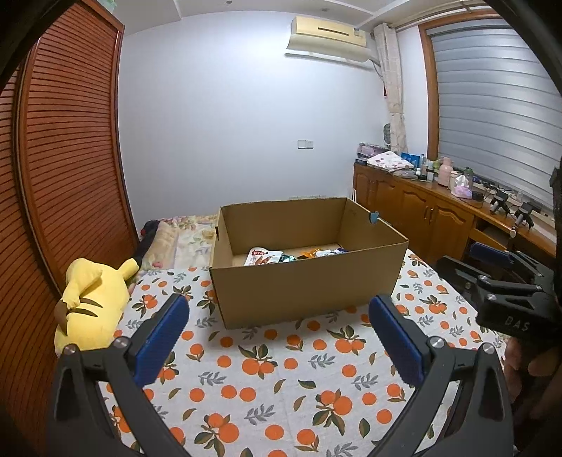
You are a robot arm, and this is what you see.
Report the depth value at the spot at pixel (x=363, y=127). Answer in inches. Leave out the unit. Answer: 82.7
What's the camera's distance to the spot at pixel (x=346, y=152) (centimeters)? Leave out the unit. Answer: 220.6
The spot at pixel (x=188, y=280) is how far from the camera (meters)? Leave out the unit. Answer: 0.424
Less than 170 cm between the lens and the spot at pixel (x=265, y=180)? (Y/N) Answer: N.
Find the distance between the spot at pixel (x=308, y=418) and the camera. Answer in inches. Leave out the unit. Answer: 7.1
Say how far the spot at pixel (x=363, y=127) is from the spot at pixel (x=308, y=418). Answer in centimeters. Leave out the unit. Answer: 255.4
